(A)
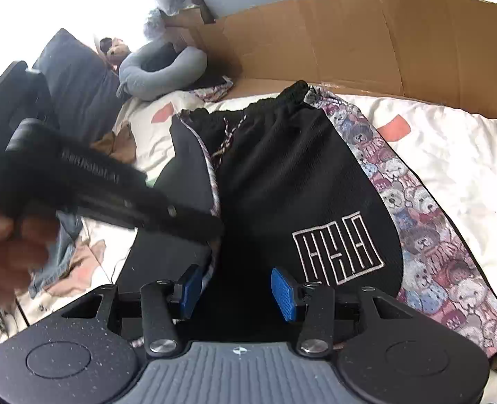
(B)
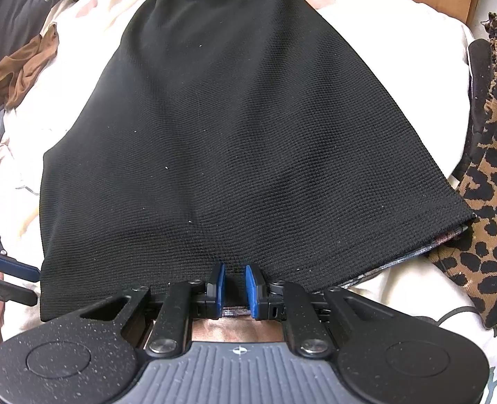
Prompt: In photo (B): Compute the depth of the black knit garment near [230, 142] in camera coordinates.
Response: 19.8 centimeters

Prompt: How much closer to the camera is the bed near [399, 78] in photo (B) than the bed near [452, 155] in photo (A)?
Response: 7.3 centimeters

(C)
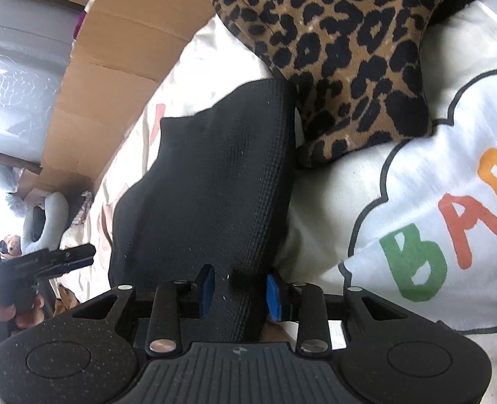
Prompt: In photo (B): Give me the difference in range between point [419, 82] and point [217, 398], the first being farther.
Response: 14.2 centimeters

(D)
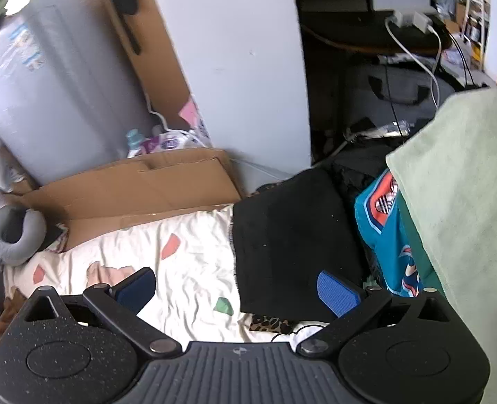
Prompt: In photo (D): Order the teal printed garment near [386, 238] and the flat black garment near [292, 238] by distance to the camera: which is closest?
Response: The teal printed garment

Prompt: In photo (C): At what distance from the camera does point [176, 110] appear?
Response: 36.1 centimeters

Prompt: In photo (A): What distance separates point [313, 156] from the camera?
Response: 36.6 centimeters

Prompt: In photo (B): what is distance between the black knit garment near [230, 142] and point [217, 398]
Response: 17.8 centimeters

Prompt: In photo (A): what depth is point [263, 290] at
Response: 26.8 centimeters

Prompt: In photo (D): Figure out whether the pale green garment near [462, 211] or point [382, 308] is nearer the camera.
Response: Point [382, 308]

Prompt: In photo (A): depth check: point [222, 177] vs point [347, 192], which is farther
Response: Point [222, 177]

